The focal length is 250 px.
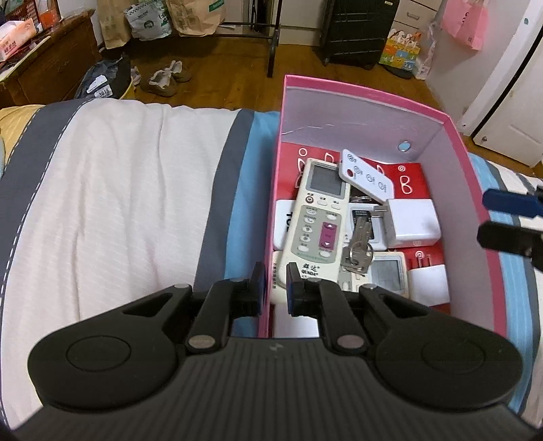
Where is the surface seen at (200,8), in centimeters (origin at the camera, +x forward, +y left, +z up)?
(85.2, 33.2, 91.2)

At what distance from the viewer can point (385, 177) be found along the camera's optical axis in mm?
285

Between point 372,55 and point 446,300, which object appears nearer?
point 446,300

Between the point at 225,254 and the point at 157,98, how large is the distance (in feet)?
3.30

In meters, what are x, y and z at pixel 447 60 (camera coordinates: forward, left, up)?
(1.065, -1.047, 0.894)

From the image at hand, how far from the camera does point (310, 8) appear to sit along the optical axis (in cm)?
108.5

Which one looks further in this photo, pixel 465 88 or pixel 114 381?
pixel 465 88

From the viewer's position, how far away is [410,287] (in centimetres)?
21.6

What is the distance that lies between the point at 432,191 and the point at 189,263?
0.29 metres

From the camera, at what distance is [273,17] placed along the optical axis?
1139 millimetres

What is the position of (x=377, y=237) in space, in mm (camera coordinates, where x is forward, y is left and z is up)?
(247, -107, -30)

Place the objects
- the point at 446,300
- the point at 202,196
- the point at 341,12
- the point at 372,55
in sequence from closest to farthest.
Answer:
the point at 446,300 < the point at 202,196 < the point at 341,12 < the point at 372,55

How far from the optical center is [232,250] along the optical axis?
0.25 meters

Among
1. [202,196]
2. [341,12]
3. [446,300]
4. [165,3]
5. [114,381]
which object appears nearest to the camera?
[114,381]

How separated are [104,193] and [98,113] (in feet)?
0.59

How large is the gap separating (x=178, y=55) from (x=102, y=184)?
4.094 ft

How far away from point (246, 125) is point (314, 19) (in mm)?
1296

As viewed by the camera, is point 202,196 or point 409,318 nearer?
point 409,318

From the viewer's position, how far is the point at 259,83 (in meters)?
1.07

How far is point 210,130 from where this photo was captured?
0.34 metres

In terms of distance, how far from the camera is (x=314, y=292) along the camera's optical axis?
9.9 centimetres
